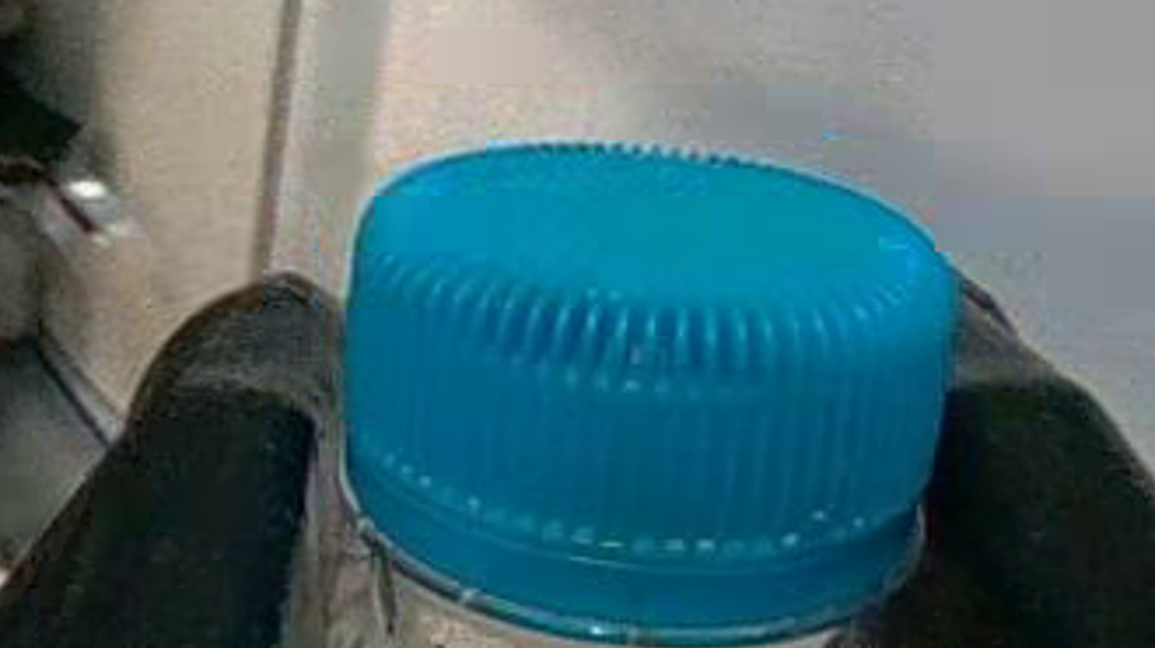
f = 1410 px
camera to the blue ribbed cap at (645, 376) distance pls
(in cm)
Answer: 6.1 cm
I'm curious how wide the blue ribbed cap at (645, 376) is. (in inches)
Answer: 1.2 in
